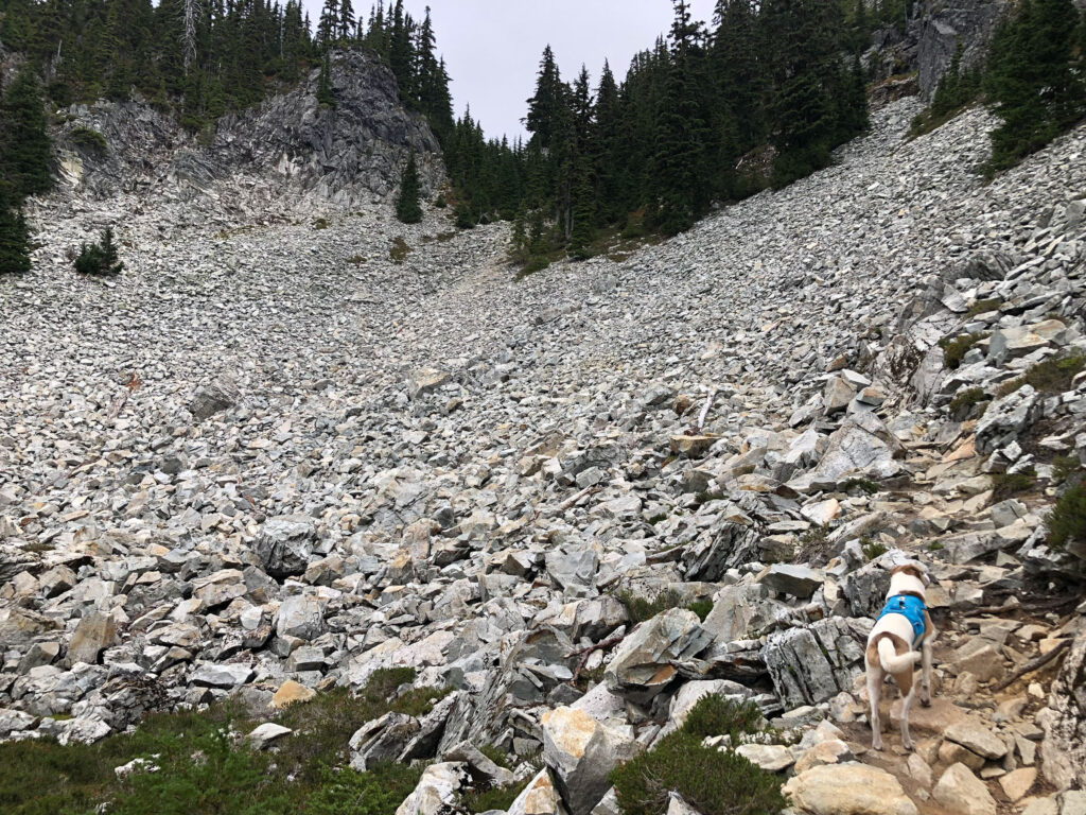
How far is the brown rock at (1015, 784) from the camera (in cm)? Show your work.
Edges: (1002, 790), (1037, 772)
True size ≈ 26.9 cm
Size in pixels = √((1037 − 1002)² + (790 − 772)²) = 39 px
Focal length ≈ 580 px
Depth = focal length × true size / size in pixels = 580 × 26.9 / 39 = 400.1 cm
